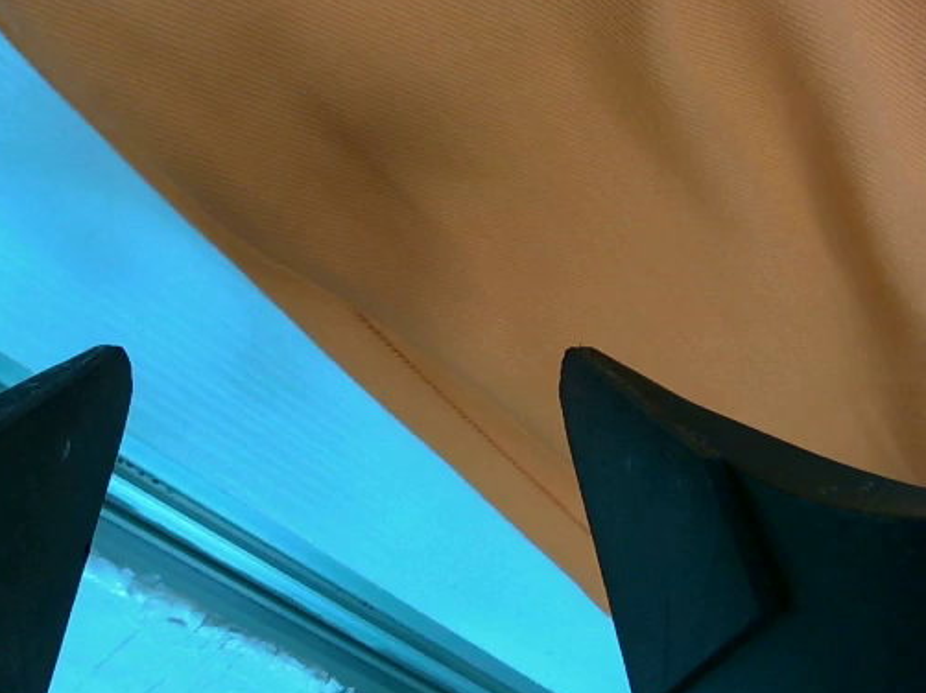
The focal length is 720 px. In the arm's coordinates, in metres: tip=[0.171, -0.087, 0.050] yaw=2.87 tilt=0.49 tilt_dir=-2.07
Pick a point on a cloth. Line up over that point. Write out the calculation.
Cloth: at (506, 98)
Going straight down, the gripper lands at: (326, 265)
Gap right in the image ≈ 0.048 m
Gap up in the image ≈ 0.043 m
Image right, in the arm's axes = (cos(yaw), sin(yaw)) = (cos(2.87), sin(2.87)) = (-0.963, 0.268)
Image up, in the arm's axes = (-sin(yaw), cos(yaw)) = (-0.268, -0.963)
Move = gap right × image right + gap up × image up = 0.048 × (-0.963, 0.268) + 0.043 × (-0.268, -0.963) = (-0.058, -0.029) m
New position = tip + move = (0.171, -0.087) + (-0.058, -0.029) = (0.113, -0.116) m
Length of the move = √((-0.058)² + (-0.029)²) = 0.065 m
Lined up already (within 0.02 m)? 0.065 ≥ 0.02, so no
